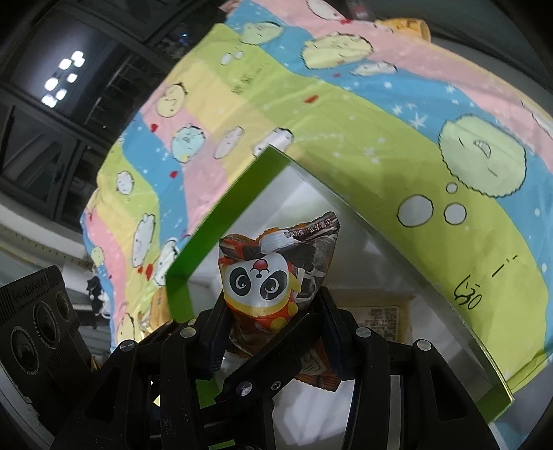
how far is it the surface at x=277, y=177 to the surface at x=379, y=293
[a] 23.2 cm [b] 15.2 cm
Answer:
[b]
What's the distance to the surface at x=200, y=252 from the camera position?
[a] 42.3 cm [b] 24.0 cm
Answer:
[b]
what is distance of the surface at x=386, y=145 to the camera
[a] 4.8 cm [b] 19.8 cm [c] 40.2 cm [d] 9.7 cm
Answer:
[b]
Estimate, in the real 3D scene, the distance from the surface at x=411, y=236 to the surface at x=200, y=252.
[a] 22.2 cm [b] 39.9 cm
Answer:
[a]
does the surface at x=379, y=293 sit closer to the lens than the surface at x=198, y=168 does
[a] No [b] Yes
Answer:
[b]
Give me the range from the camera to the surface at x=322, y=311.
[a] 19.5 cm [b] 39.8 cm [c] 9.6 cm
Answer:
[c]
